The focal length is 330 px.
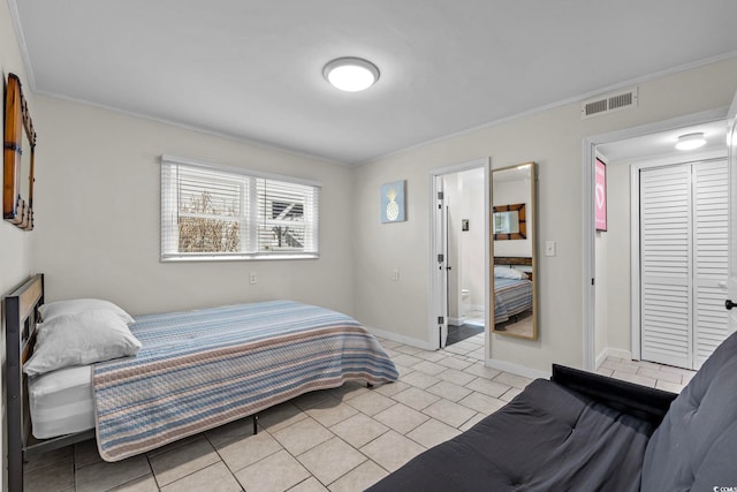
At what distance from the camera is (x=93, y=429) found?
1715mm

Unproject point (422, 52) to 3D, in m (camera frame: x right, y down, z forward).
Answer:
(0.35, -1.28, 2.15)

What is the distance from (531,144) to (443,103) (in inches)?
37.2

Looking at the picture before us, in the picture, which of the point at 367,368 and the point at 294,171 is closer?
the point at 367,368

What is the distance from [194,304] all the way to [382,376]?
2.06 metres

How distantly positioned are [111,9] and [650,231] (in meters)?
4.88

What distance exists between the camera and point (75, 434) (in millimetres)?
1672

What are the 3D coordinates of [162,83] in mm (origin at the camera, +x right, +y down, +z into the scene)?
(-1590, -1256, 2520)

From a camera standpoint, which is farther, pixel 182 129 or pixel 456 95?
pixel 182 129

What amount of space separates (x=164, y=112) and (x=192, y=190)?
765 millimetres

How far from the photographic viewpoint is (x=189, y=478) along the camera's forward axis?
1771 mm

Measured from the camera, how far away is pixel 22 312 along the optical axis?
158 centimetres

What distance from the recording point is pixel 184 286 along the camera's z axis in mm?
3311

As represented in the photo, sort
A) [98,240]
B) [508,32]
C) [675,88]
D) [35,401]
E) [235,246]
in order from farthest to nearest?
[235,246] → [98,240] → [675,88] → [508,32] → [35,401]

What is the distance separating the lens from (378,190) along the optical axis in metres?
4.55

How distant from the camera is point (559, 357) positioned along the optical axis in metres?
2.90

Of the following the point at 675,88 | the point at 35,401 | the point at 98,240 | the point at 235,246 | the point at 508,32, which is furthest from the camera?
the point at 235,246

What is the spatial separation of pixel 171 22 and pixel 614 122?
3.20m

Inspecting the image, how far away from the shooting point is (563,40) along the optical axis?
2.04 meters

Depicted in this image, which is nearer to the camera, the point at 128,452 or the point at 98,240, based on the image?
the point at 128,452

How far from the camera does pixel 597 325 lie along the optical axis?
339 cm

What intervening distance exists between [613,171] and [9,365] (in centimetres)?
507

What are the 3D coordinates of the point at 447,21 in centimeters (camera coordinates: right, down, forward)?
(45, -129, 187)
